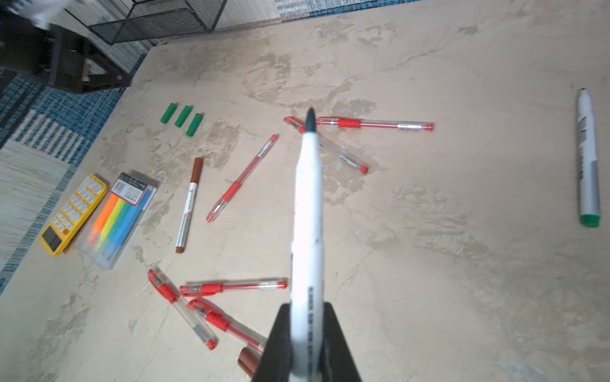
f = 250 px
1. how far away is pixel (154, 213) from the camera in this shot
41.2 cm.
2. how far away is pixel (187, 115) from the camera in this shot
47.7 cm.
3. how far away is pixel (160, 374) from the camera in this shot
30.3 cm.
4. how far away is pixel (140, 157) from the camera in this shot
48.4 cm.
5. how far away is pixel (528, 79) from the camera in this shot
26.9 cm.
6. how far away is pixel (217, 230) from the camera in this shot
34.9 cm.
